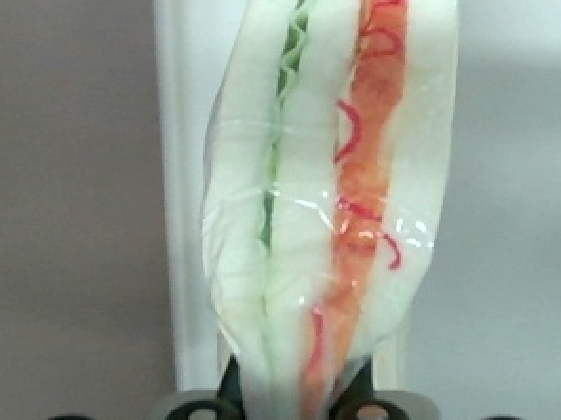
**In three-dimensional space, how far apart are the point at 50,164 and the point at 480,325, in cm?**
roughly 19.0 cm

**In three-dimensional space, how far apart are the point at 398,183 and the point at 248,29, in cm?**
roughly 4.9 cm

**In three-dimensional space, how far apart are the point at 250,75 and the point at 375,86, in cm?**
roughly 2.6 cm

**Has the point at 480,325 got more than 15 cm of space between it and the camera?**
yes

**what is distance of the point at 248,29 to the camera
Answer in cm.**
Roughly 15.7 cm.

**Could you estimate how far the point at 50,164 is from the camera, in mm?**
About 314 mm from the camera.

